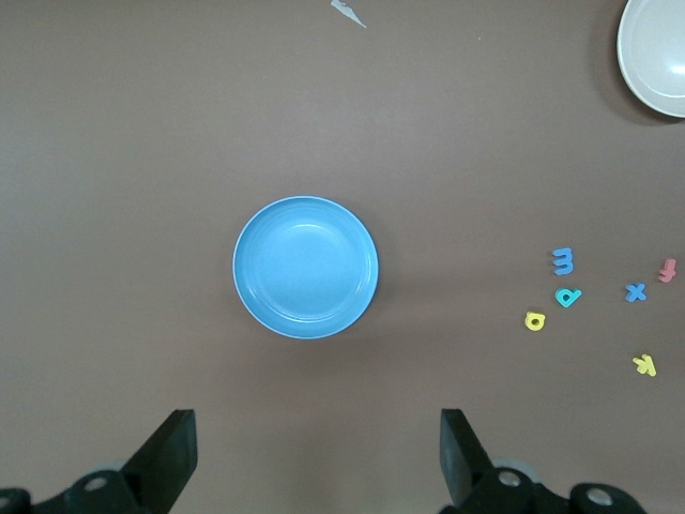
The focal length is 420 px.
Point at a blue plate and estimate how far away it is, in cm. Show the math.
Location: (305, 259)
Opposite edges: (233, 267), (377, 267)
Size in pixels = 377 − 233 = 144 px
Real size ≈ 19.6 cm
Distance = focal length × real size / size in pixels = 420 × 19.6 / 144 = 57.2 cm
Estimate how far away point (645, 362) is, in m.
0.595
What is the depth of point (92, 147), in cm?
56.5
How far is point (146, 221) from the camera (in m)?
0.581
